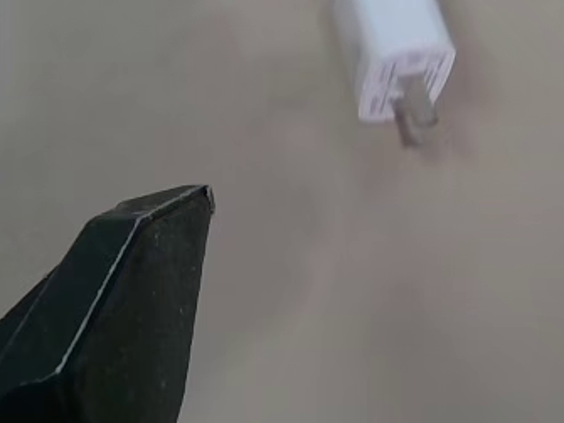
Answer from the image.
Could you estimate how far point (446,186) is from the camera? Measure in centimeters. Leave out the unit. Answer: 19.8
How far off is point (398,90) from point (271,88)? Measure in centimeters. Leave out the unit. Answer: 4.3
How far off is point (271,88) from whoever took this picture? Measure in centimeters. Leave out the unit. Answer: 20.8
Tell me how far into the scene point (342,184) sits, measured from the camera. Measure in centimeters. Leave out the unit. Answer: 19.8
